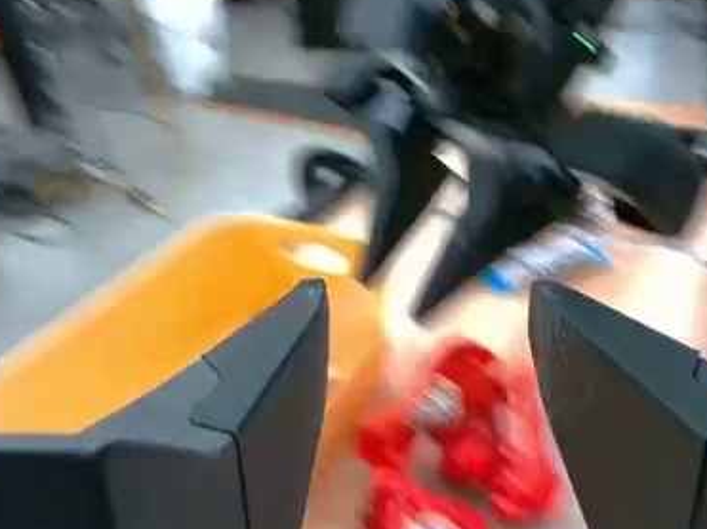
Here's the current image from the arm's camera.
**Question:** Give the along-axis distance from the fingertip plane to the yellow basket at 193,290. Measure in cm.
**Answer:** It's 25.3 cm.

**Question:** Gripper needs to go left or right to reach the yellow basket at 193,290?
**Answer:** I'm going with left.

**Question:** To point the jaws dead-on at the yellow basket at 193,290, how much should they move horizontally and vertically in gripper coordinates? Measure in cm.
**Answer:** Move 12.7 cm to the left and 13.4 cm down.

